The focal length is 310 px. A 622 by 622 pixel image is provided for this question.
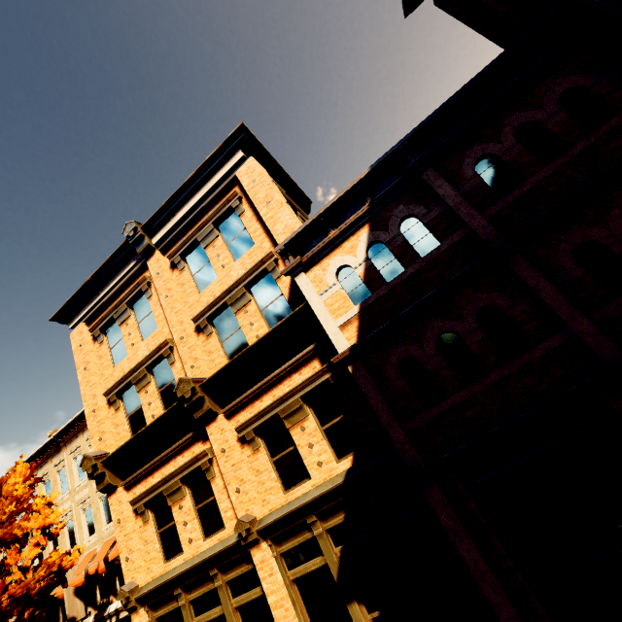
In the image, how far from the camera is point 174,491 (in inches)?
388

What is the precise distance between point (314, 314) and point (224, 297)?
354cm

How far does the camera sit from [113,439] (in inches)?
451

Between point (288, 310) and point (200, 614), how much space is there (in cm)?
888

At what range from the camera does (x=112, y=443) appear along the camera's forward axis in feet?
37.2

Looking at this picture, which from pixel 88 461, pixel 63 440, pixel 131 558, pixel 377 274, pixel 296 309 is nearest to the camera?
pixel 377 274

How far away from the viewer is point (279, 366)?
30.1ft

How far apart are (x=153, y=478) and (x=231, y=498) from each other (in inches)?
140

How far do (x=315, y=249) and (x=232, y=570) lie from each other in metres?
9.01

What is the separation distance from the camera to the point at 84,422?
18.7 m

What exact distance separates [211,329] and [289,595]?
295 inches

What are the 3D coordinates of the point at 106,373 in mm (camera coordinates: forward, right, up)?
(12391, -8151, -2497)

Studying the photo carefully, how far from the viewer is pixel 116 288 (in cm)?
1284

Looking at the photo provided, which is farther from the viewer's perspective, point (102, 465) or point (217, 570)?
point (102, 465)

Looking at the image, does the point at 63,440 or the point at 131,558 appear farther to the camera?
the point at 63,440

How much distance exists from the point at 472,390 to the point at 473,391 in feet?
0.08

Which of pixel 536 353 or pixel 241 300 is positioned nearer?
pixel 536 353

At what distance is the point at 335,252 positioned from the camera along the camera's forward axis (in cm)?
823

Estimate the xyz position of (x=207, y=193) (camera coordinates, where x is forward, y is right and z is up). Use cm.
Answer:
(1155, -385, 435)

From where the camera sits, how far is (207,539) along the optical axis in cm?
909

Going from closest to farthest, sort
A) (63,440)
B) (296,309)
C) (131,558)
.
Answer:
1. (296,309)
2. (131,558)
3. (63,440)

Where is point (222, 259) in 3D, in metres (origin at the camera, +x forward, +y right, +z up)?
(10.93, -3.13, 1.83)

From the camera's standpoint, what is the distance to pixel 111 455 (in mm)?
10547
